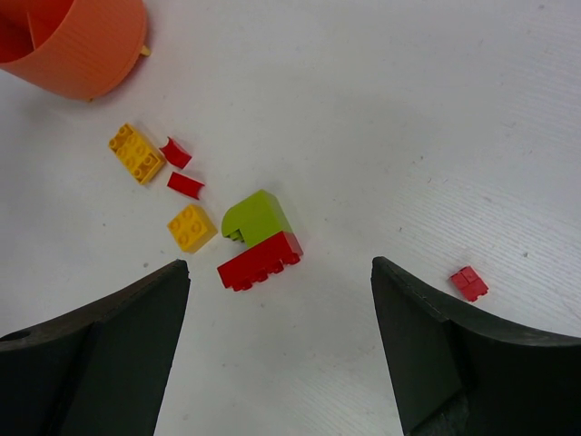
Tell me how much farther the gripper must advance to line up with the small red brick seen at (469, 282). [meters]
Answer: About 0.043m.
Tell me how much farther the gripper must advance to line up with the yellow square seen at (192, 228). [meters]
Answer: About 0.117m.
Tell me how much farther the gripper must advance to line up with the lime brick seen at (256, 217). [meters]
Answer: About 0.105m.
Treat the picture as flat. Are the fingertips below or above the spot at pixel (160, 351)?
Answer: Above.
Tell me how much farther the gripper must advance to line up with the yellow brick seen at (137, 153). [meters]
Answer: About 0.193m.
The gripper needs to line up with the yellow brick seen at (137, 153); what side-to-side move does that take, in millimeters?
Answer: Left 144mm.
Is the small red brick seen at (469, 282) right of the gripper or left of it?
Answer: Right.
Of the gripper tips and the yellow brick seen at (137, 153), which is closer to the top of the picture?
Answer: The yellow brick seen at (137, 153).
